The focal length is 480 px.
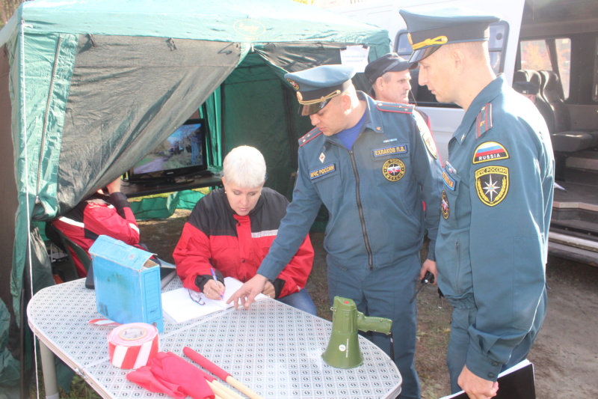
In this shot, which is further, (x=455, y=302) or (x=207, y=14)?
(x=207, y=14)

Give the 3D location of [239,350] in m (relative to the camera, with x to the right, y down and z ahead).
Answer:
(-0.19, 0.49, 1.53)

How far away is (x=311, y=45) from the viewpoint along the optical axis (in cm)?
354

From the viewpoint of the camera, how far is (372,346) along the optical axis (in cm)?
155

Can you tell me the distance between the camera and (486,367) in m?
1.22

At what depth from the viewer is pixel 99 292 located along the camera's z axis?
1.73 m

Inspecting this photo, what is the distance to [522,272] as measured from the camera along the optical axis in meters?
1.12

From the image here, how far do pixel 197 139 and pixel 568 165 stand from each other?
3.95m

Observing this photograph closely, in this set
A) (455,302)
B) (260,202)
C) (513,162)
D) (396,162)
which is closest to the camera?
(513,162)

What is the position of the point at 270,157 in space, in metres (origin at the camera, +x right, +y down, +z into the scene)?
(-0.31, -0.46, 5.21)

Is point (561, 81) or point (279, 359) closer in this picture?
point (279, 359)

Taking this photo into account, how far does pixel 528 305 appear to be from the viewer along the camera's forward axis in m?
1.13

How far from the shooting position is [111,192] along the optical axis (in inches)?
125

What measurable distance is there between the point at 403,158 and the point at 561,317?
7.21 ft

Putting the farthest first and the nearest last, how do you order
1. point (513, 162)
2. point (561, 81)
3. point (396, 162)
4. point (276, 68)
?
point (561, 81) > point (276, 68) > point (396, 162) > point (513, 162)

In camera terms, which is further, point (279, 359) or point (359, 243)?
point (359, 243)

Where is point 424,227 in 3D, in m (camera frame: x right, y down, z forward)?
(0.55, 0.13, 2.11)

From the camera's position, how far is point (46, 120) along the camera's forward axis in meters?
2.54

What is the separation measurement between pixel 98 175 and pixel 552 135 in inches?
180

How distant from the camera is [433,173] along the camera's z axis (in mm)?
1967

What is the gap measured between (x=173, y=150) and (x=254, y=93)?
1100 millimetres

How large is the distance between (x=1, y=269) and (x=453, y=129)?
362 cm

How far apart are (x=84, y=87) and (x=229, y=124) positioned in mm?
2740
